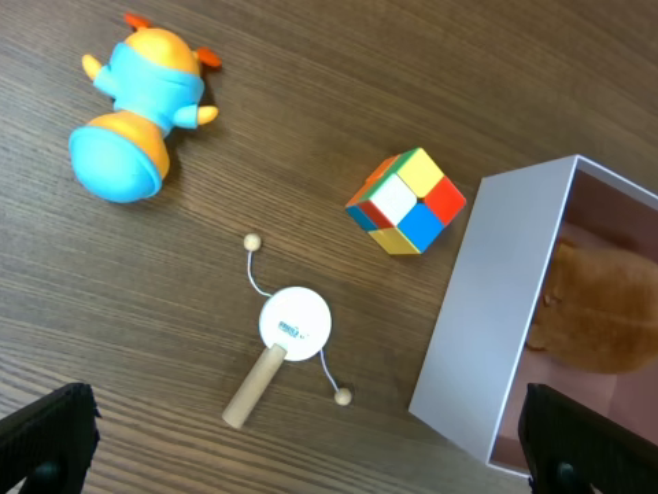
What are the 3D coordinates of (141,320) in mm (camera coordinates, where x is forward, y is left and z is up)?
(281, 121, -47)

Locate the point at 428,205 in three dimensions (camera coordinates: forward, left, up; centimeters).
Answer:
(28.7, -6.3, 2.7)

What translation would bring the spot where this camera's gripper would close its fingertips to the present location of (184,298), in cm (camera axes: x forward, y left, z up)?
(19.4, 9.1, 0.0)

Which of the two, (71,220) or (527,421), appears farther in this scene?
(71,220)

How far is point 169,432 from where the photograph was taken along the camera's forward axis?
285mm

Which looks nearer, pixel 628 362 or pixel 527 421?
pixel 527 421

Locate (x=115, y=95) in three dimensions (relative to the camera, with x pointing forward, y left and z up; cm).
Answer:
(25.0, 12.3, 8.7)

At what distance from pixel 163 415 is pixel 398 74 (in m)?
0.293

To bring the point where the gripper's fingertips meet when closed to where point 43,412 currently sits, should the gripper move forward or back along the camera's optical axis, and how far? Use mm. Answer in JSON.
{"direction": "back", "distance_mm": 19}

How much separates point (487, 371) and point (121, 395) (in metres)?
0.231

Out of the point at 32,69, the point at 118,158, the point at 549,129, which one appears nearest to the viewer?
the point at 118,158

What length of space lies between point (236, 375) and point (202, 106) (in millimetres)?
176

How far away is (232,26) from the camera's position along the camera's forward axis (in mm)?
302

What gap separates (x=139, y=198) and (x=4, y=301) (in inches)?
4.13

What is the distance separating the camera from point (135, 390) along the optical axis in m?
0.280

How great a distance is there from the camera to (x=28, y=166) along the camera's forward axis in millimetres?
263

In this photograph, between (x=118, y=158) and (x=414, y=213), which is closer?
(x=118, y=158)

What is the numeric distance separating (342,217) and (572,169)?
0.149 m

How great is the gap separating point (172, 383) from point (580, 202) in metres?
0.309

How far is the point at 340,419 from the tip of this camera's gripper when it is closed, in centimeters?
24.3

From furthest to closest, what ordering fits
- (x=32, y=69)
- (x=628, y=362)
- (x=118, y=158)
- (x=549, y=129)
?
(x=549, y=129), (x=628, y=362), (x=32, y=69), (x=118, y=158)

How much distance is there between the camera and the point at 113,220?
10.92 inches

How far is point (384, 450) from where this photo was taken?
0.330 m

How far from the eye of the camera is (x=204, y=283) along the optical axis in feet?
0.963

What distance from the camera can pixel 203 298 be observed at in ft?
0.962

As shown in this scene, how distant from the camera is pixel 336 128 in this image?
32.3 cm

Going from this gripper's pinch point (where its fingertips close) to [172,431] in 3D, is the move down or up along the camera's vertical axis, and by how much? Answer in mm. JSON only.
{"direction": "down", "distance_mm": 87}
